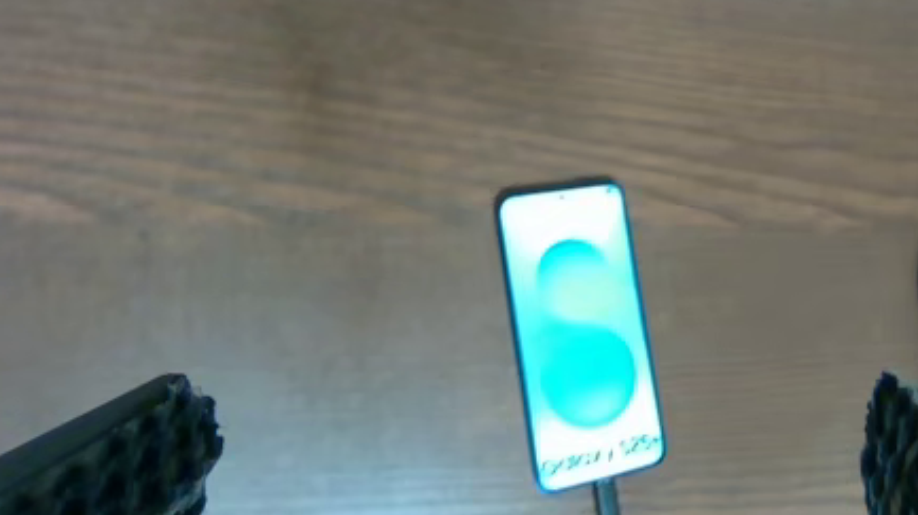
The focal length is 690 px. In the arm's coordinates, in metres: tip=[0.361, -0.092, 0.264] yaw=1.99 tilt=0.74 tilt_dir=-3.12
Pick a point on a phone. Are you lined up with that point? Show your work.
Phone: pixel (579, 329)
Going straight down, the gripper lands at: (365, 357)
Error right in the image ≈ 0.111 m
Error up in the image ≈ 0.015 m
Image right, in the arm's axes = (cos(yaw), sin(yaw)) = (cos(1.99), sin(1.99)) = (-0.407, 0.913)
Image up, in the arm's axes = (-sin(yaw), cos(yaw)) = (-0.913, -0.407)
Move = error right * image right + error up * image up = 0.111 * (-0.407, 0.913) + 0.015 * (-0.913, -0.407) = (-0.059, 0.095) m
Goal = tip + move = (0.361, -0.092) + (-0.059, 0.095) = (0.302, 0.003) m
Length of the move = sqrt((-0.059)^2 + 0.095^2) = 0.112 m
Lined up (within 0.02 m)? 0.112 >= 0.02, so no
